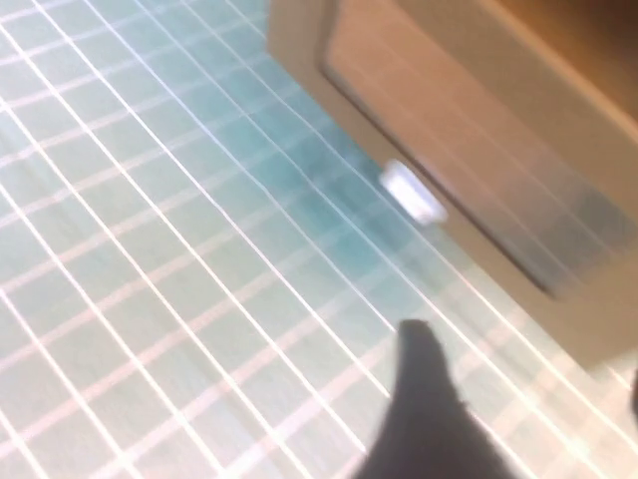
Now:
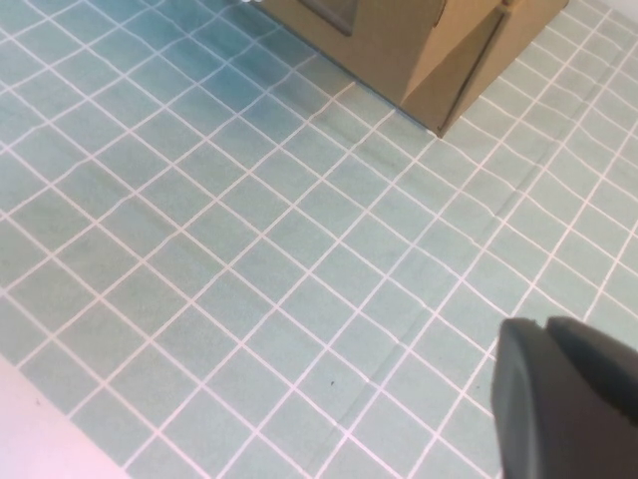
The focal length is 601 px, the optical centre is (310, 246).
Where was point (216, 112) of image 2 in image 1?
[330, 280]
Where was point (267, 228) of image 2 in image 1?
hidden
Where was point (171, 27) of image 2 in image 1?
[296, 173]
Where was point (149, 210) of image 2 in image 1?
[246, 405]
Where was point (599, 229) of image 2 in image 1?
out of view
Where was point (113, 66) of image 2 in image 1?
[229, 214]
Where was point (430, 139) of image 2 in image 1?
hidden
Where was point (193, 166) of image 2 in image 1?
[301, 351]
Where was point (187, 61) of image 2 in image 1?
[309, 216]
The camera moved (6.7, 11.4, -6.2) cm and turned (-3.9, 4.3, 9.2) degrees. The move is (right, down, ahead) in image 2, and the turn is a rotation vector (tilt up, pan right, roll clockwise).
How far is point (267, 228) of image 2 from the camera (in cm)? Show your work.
In image 1: hidden, so can't triangulate
Depth by eye ≈ 47.3 cm
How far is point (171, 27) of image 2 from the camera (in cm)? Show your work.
In image 1: (296, 173)
Lens distortion: small
With the camera's turn undone = (296, 173) rotated by (3.9, -4.3, -9.2) degrees = (235, 138)
Parallax in y = 138 − 27 = 111 px
Pixels from centre = 138 − 246 = -108 px
Depth = (focal length × move down − pixels from centre × move ahead) / parallax = (601 × 11.4 − (-108) × (-6.2)) / 111 = (6851.4 − 669.6) / 111 = 6181.8 / 111 = 55.7 cm
